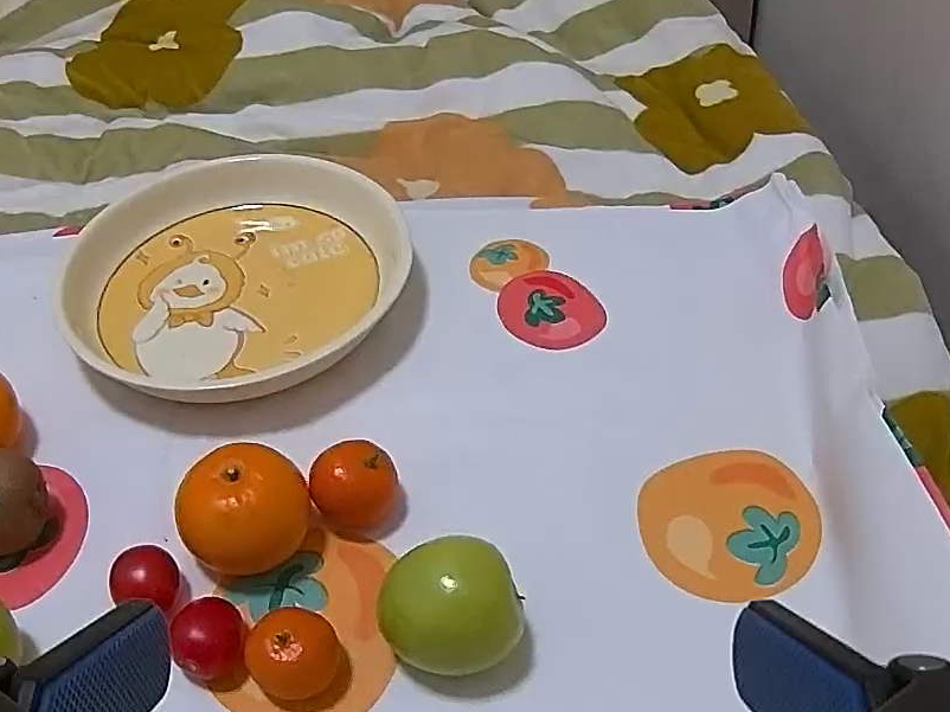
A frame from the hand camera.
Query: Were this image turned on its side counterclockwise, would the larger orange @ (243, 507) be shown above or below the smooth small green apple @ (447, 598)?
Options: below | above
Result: below
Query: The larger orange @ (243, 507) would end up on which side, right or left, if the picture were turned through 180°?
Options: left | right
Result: right
